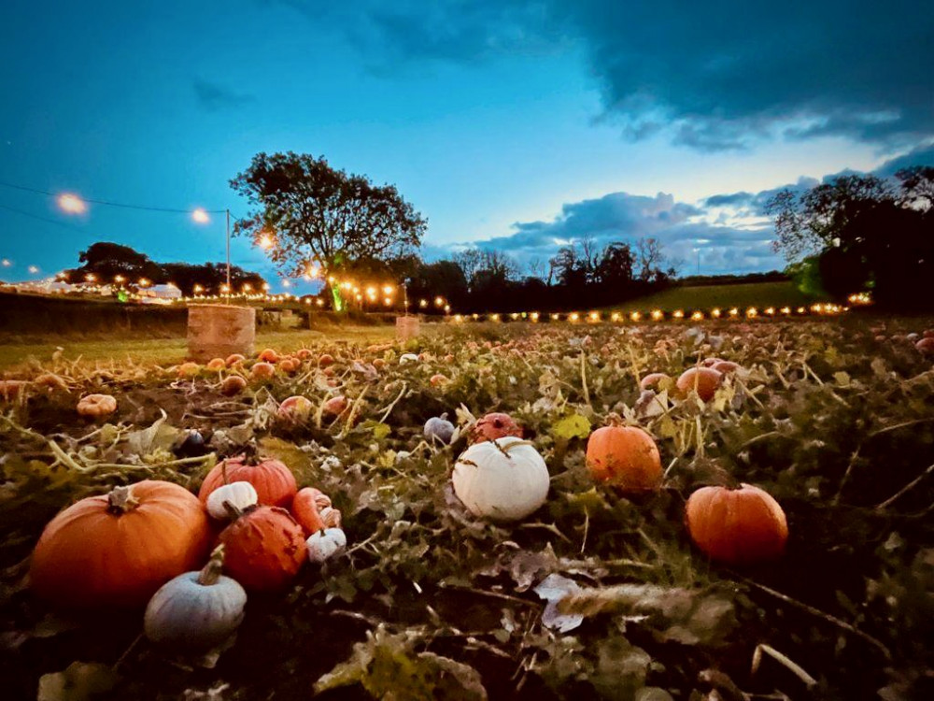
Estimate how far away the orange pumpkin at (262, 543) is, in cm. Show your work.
Endpoints: (216, 544), (306, 544)
Real size ≈ 27.1 cm
Size in pixels = 306 − 216 = 90 px
Focal length ≈ 480 px
Distance from the camera = focal length × real size / size in pixels = 480 × 27.1 / 90 = 144.5 cm
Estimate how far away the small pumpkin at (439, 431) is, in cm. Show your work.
Endpoints: (423, 430), (455, 430)
Real size ≈ 19.0 cm
Size in pixels = 455 − 423 = 32 px
Distance from the camera = focal length × real size / size in pixels = 480 × 19.0 / 32 = 285.0 cm
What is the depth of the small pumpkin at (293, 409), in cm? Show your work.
Endpoints: (278, 408), (313, 408)
Real size ≈ 23.0 cm
Size in pixels = 313 − 278 = 35 px
Distance from the camera = focal length × real size / size in pixels = 480 × 23.0 / 35 = 315.4 cm
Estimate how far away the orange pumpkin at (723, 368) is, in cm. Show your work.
Endpoints: (710, 367), (740, 367)
Real size ≈ 22.1 cm
Size in pixels = 740 − 710 = 30 px
Distance from the camera = focal length × real size / size in pixels = 480 × 22.1 / 30 = 353.6 cm
